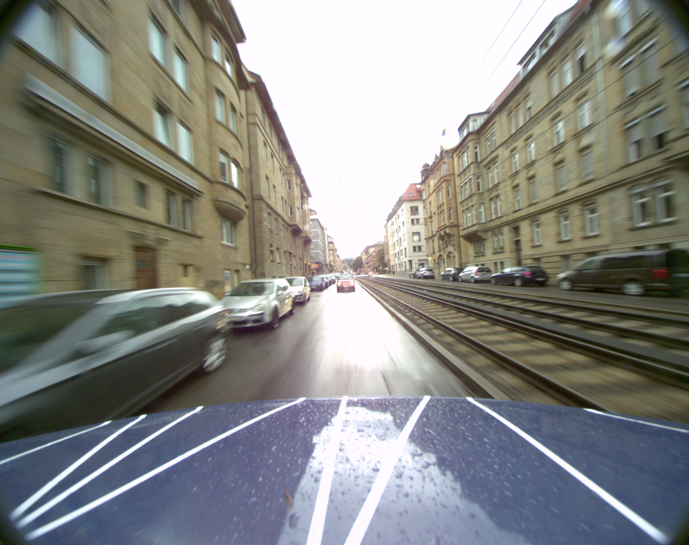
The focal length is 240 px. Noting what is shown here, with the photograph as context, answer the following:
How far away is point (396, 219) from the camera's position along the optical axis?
7544cm

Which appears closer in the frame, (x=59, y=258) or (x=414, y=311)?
(x=59, y=258)

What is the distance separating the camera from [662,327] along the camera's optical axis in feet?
17.4

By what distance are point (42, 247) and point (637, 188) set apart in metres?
24.5

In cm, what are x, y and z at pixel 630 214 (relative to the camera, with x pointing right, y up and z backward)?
(1615, 345, -1371)

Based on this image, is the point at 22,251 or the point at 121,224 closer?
the point at 22,251

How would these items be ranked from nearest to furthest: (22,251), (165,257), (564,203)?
(22,251)
(165,257)
(564,203)

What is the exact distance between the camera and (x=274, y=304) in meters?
7.25

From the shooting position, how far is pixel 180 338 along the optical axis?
3319 millimetres

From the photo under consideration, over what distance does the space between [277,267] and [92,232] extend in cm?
1725

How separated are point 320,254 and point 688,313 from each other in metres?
58.9

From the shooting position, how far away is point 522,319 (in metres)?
7.35

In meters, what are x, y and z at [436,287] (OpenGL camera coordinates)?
(7.16, -0.99, -19.08)

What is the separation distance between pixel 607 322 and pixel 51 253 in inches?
538

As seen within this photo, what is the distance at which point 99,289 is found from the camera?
6723 millimetres

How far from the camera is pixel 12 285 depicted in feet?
15.7

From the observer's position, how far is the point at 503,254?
82.4 feet

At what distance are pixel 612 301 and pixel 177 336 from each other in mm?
14095

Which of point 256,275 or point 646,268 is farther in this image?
point 256,275

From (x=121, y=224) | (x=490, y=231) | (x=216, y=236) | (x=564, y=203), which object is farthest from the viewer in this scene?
(x=490, y=231)

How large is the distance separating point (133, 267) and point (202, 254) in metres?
3.73

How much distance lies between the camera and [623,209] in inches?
551

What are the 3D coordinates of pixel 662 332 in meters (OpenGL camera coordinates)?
(6.95, -1.26, -5.31)
